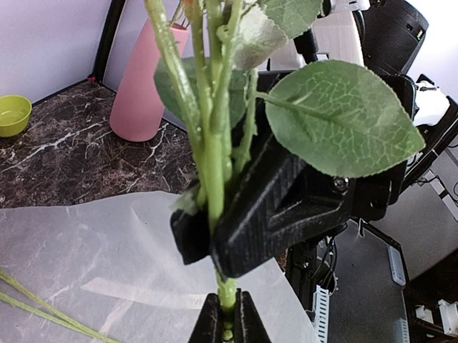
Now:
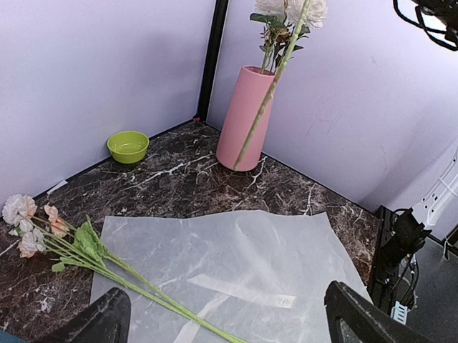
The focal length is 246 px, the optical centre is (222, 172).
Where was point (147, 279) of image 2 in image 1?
[34, 292]
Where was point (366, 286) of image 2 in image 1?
[284, 272]
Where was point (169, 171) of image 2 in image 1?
[55, 144]
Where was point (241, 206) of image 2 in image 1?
[137, 186]
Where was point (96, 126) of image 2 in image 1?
out of view
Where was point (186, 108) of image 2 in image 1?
[81, 66]
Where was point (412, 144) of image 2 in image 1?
hidden
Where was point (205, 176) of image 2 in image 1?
[95, 148]
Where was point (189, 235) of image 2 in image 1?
[78, 227]
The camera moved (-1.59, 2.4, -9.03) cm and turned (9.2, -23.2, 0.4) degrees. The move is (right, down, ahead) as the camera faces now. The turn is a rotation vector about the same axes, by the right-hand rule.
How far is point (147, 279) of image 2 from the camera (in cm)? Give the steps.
In image 1: (34, 292)
Lens distortion: too large to triangulate
Estimated depth ≈ 39.1 cm
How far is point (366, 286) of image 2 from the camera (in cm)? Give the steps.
In image 1: (284, 272)
Lens distortion: too large to triangulate
Estimated depth ≈ 43.7 cm
